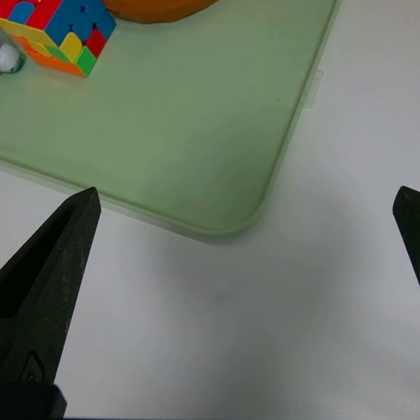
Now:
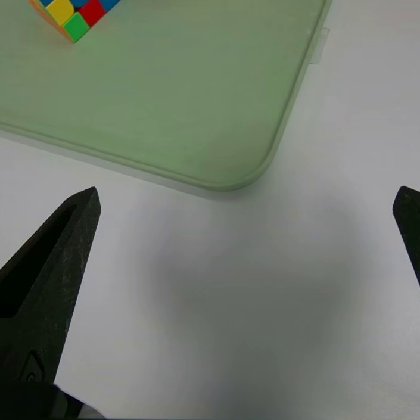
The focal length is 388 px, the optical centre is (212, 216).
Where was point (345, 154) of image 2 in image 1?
[339, 199]
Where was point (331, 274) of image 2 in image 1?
[325, 321]
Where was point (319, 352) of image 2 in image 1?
[312, 399]
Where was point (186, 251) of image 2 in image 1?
[183, 294]
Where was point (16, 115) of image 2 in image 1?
[17, 151]
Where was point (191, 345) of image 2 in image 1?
[188, 389]
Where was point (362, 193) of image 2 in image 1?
[356, 240]
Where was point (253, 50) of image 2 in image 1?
[250, 91]
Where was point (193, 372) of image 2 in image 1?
[190, 416]
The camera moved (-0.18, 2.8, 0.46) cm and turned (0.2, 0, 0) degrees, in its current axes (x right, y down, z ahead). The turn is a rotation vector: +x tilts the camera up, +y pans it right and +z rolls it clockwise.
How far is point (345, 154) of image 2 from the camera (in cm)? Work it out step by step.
Same point in image 1: (339, 199)
Lens distortion: small
With the camera's turn undone = (339, 199) rotated by (-0.2, 0, 0) degrees = (339, 200)
Disparity in y = 200 − 154 = 46 px
Pixels from centre = 200 − 216 = -16 px
Depth = (focal length × move down − pixels from centre × move ahead) ÷ disparity = (388 × 2.8 − (-16) × 0.46) ÷ 46 = (1086.4 − (-7.36)) ÷ 46 = 1093.76 ÷ 46 = 23.8 cm
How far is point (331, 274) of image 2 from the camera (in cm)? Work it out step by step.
Same point in image 1: (325, 321)
Lens distortion: small
With the camera's turn undone = (325, 321) rotated by (-0.2, 0, 0) degrees = (325, 322)
Disparity in y = 322 − 274 = 48 px
Pixels from centre = 322 − 216 = 106 px
Depth = (focal length × move down − pixels from centre × move ahead) ÷ disparity = (388 × 2.8 − 106 × 0.46) ÷ 48 = (1086.4 − 48.76) ÷ 48 = 1037.64 ÷ 48 = 21.6 cm
